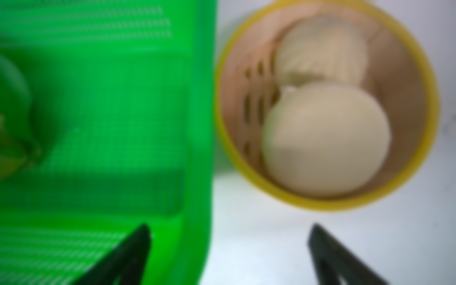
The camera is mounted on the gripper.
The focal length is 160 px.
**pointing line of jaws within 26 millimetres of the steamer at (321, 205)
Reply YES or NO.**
NO.

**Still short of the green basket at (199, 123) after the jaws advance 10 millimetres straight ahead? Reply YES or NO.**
YES.

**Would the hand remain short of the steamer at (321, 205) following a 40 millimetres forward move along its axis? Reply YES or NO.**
NO.

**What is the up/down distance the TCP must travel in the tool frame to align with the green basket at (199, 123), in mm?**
56 millimetres up.

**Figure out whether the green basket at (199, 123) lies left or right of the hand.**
Left.

